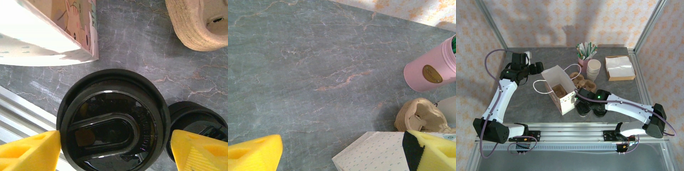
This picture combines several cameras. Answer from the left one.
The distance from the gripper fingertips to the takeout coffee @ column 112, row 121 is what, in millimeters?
Approx. 10mm
